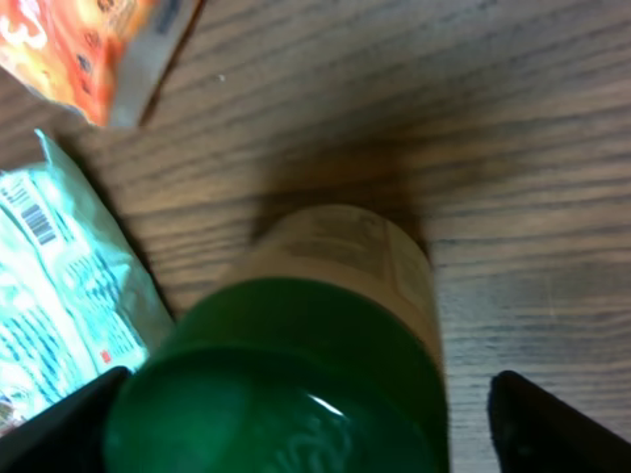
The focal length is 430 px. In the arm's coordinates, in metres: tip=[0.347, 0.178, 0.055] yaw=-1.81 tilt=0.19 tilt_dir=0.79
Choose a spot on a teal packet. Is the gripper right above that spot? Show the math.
Teal packet: at (29, 276)
Spot straight below the gripper: (353, 276)
Gap right in the picture ≈ -0.117 m
Gap up in the picture ≈ -0.002 m
Picture right, in the arm's axes = (cos(yaw), sin(yaw)) = (cos(-1.81), sin(-1.81)) = (-0.237, -0.972)
Picture up, in the arm's axes = (-sin(yaw), cos(yaw)) = (0.972, -0.237)
Move = gap right × picture right + gap up × picture up = -0.117 × (-0.237, -0.972) + (-0.002) × (0.972, -0.237) = (0.026, 0.114) m
New position = tip + move = (0.347, 0.178) + (0.026, 0.114) = (0.373, 0.292) m
Length of the move = √(0.026² + 0.114²) = 0.117 m
Lined up (within 0.02 m)? 0.117 ≥ 0.02, so no
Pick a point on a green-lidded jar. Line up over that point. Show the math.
Green-lidded jar: at (289, 385)
Spot straight below the gripper: (353, 276)
Gap right in the picture ≈ 0.000 m
Gap up in the picture ≈ 0.023 m, ignoring height (the point only appears below the landing spot because of the viewpoint)
Picture right, in the arm's axes = (cos(yaw), sin(yaw)) = (cos(-1.81), sin(-1.81)) = (-0.237, -0.972)
Picture up, in the arm's axes = (-sin(yaw), cos(yaw)) = (0.972, -0.237)
Move = gap right × picture right + gap up × picture up = 0.000 × (-0.237, -0.972) + 0.023 × (0.972, -0.237) = (0.022, -0.005) m
New position = tip + move = (0.347, 0.178) + (0.022, -0.005) = (0.369, 0.173) m
Length of the move = √(0.022² + (-0.005)²) = 0.023 m
Lined up before moving (within 0.02 m)? 0.023 ≥ 0.02, so no
